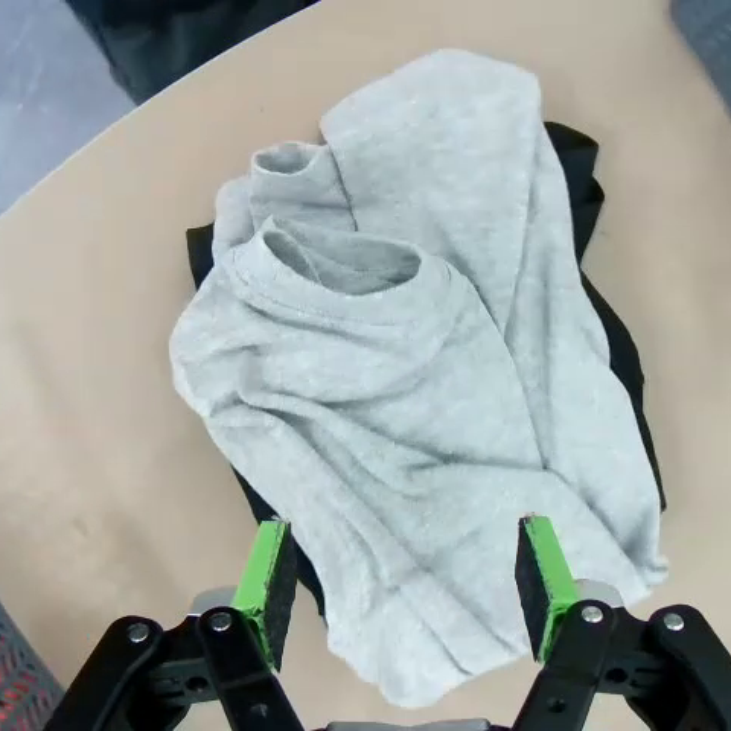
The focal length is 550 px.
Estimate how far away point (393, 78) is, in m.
0.260
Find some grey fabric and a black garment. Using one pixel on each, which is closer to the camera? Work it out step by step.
Grey fabric: at (389, 343), depth ≈ 22.5 cm
Black garment: at (574, 148), depth ≈ 25.9 cm
Compare the depths: 22.5 < 25.9
Closer to the camera: grey fabric
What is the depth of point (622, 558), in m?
0.257
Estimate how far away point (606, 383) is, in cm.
25.1
